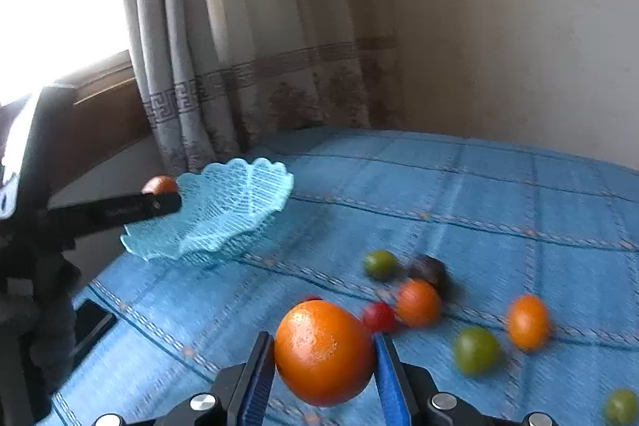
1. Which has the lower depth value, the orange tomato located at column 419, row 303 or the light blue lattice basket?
orange tomato
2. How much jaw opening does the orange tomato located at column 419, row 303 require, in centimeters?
3.5
